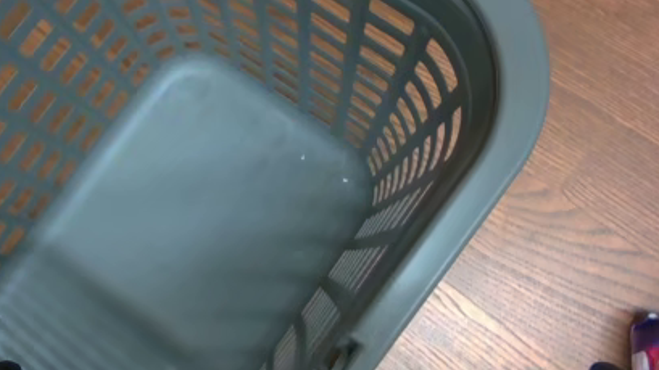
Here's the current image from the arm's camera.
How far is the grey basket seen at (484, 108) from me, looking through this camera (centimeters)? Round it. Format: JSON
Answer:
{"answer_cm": 22}
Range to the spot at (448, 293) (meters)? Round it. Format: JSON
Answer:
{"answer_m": 0.46}
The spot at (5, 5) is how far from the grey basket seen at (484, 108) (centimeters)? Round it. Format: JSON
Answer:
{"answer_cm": 27}
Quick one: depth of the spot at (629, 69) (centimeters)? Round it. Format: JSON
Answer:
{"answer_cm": 50}
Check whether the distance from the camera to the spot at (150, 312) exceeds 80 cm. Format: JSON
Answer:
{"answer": false}
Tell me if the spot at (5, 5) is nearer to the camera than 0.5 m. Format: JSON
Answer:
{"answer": true}
